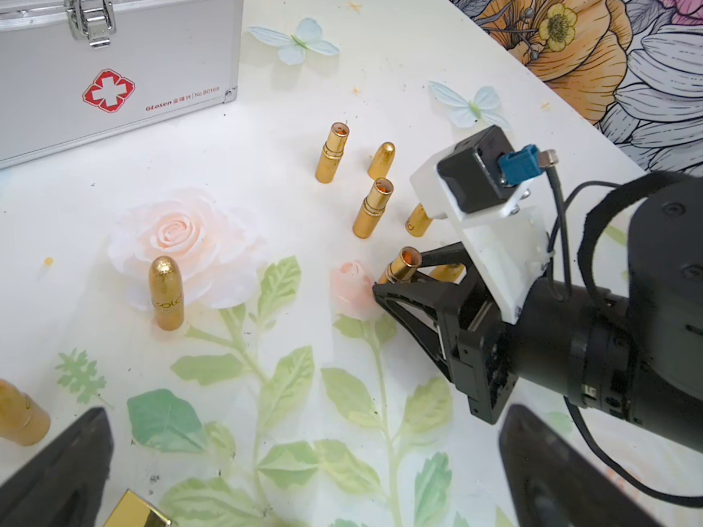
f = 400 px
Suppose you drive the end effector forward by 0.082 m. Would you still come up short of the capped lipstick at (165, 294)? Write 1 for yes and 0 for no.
1
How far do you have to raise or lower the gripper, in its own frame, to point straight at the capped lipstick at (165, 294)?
0.064 m down
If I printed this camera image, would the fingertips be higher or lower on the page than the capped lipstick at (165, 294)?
lower
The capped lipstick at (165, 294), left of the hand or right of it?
left
